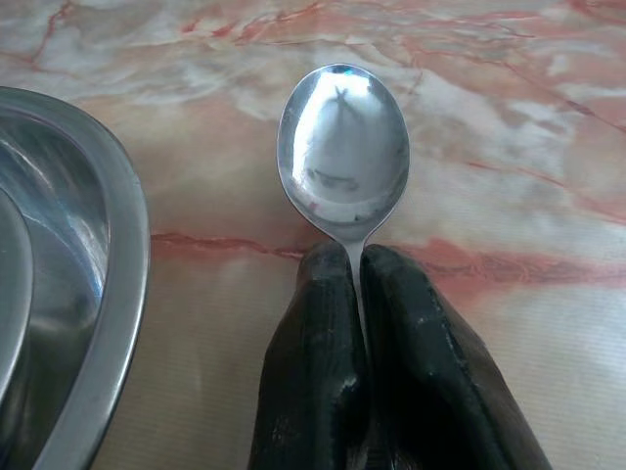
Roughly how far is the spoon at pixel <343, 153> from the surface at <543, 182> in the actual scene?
6.9 cm

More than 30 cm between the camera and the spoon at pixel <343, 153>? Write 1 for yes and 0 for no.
0

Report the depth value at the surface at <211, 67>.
19.6 cm

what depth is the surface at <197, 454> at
8.9 cm

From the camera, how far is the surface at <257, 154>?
15.0 cm

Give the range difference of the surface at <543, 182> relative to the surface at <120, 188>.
4.6 cm

